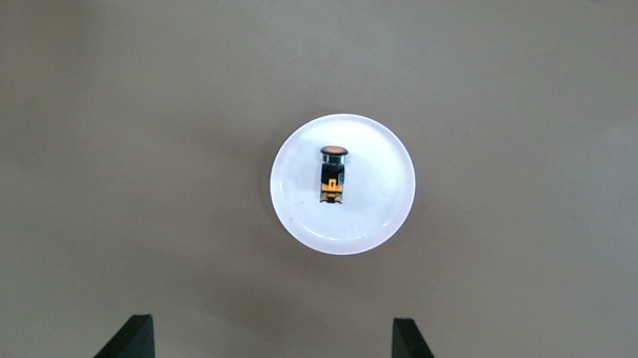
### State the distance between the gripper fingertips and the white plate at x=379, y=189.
Approximately 39.1 centimeters

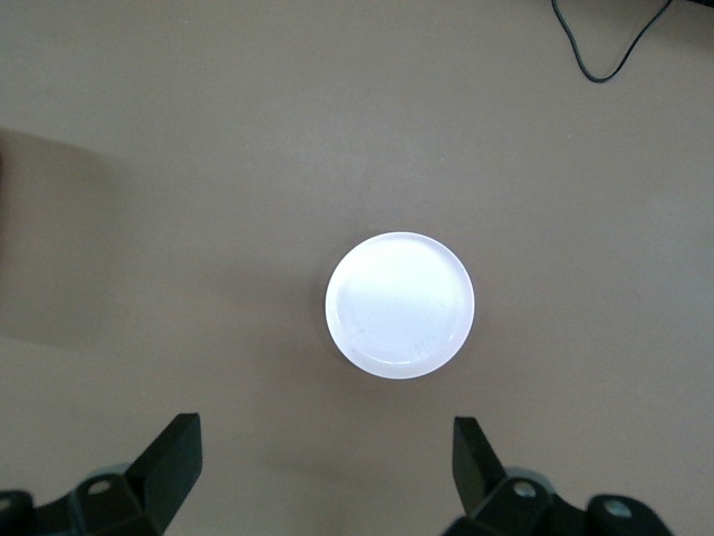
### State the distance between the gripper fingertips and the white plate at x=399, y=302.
Approximately 39.1 centimeters

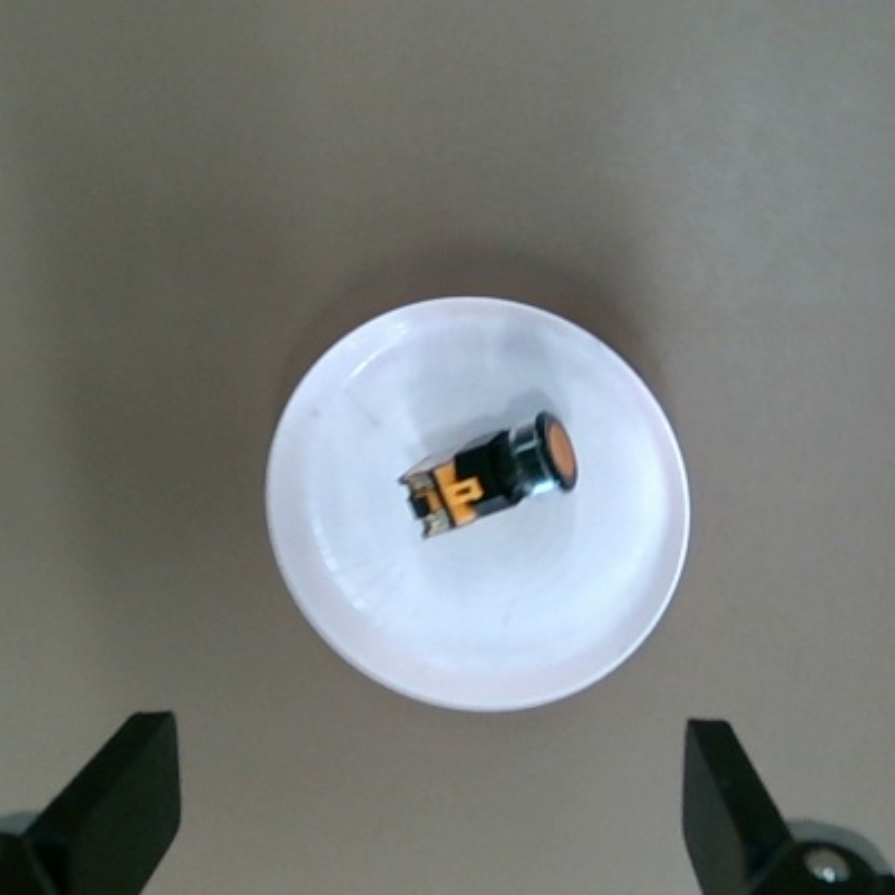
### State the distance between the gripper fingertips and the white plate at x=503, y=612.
Approximately 23.5 centimeters

